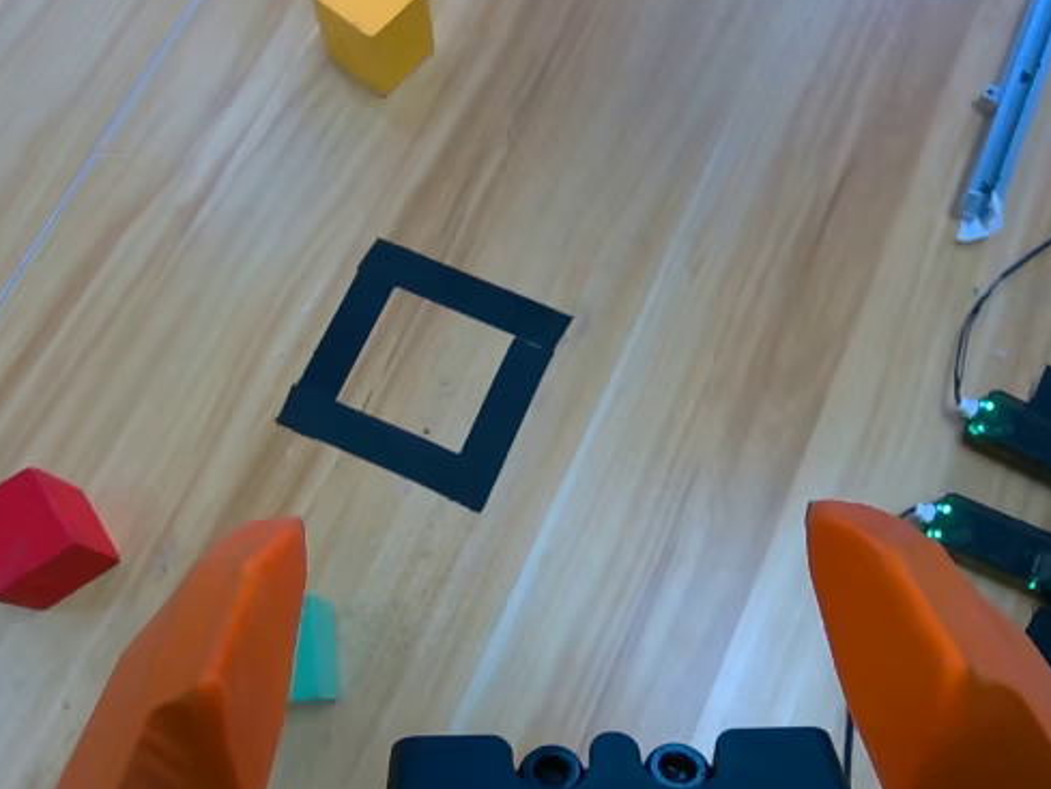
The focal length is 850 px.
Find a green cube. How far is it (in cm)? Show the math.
Position in the image: (317, 650)
Edges: (315, 594), (315, 701)
Size in pixels = 701 - 594 = 107 px
True size ≈ 4.4 cm
Depth = focal length × true size / size in pixels = 850 × 4.4 / 107 = 35.0 cm
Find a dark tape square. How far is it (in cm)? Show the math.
Position in the image: (426, 370)
Edges: (330, 327), (526, 416)
Size in pixels = √((526 - 330)² + (416 - 327)²) = 215 px
True size ≈ 10.1 cm
Depth = focal length × true size / size in pixels = 850 × 10.1 / 215 = 39.9 cm
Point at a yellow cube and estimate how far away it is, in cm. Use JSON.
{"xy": [375, 26], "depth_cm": 38.7}
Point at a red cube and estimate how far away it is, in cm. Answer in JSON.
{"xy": [31, 538], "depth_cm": 33.3}
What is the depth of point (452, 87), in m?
0.425
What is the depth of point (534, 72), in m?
0.425
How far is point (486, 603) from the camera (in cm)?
35.9
